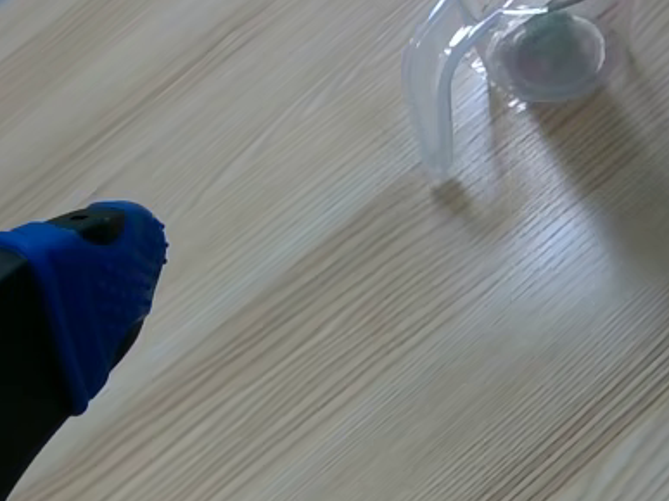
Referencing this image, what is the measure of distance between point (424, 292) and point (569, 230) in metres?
0.07

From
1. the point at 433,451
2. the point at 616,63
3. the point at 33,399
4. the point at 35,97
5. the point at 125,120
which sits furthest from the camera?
the point at 35,97

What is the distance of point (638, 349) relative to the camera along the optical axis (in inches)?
11.14

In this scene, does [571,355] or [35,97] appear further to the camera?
[35,97]

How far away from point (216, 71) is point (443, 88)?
0.19 m

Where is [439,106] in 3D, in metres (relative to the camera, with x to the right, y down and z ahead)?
(0.049, -0.067, 0.309)

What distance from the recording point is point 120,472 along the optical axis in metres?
0.35

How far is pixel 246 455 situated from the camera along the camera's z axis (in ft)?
1.08

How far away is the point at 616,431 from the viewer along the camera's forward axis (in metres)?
0.27

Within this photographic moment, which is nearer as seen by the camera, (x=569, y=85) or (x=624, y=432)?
(x=624, y=432)

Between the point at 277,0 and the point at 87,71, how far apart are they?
0.15 m

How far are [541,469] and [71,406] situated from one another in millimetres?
227

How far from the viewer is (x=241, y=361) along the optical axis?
0.35m

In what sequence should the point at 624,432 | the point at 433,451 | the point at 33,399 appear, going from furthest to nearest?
the point at 433,451 > the point at 624,432 > the point at 33,399

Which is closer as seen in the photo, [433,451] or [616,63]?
[433,451]

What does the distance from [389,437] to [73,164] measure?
28.3 centimetres

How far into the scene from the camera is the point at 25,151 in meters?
0.48

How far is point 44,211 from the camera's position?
0.45 metres

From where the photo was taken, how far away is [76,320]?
0.10m

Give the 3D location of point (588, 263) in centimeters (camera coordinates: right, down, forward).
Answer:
(11.6, 0.6, 30.5)

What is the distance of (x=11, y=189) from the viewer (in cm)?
46.7

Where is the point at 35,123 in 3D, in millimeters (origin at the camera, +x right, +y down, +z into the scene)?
(-211, -91, 488)

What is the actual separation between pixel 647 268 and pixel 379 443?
0.14m
